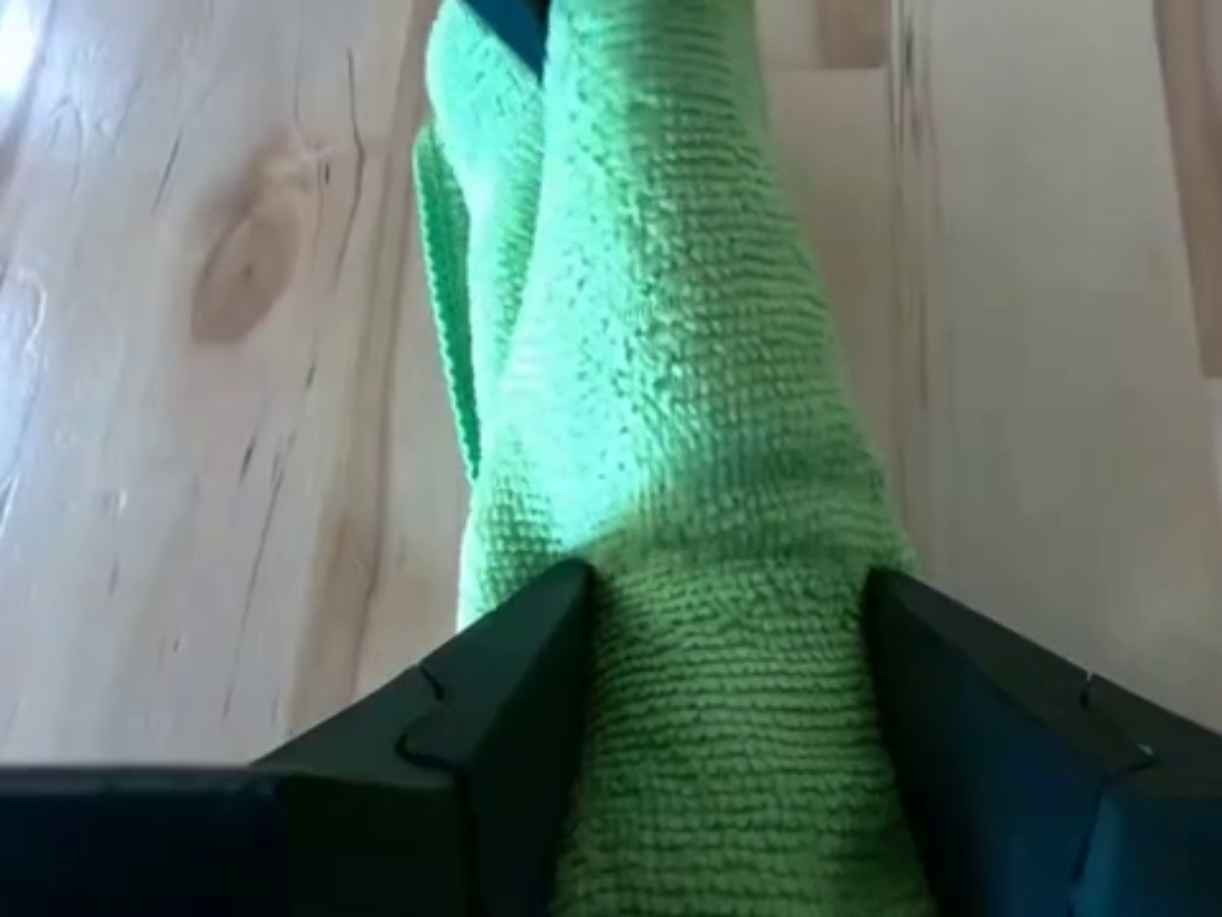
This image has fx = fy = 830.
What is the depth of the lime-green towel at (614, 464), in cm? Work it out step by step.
True size ≈ 5.1 cm
Edge pixels: (471, 480), (861, 439)
Size in pixels = √((861 - 471)² + (480 - 439)²) = 392 px
Depth = focal length × true size / size in pixels = 830 × 5.1 / 392 = 10.8 cm
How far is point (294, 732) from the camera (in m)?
0.115
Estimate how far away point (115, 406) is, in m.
0.132
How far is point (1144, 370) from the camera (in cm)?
11.8
